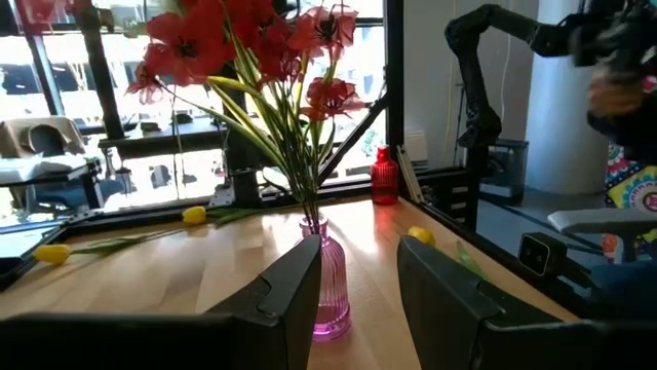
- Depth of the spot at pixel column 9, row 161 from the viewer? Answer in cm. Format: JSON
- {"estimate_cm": 187.5}
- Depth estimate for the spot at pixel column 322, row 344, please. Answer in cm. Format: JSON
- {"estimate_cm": 35.7}
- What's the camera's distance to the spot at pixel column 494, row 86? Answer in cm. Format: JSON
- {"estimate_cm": 340.0}
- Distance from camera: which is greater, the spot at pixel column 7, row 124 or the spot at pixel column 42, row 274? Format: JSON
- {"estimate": "spot at pixel column 7, row 124"}
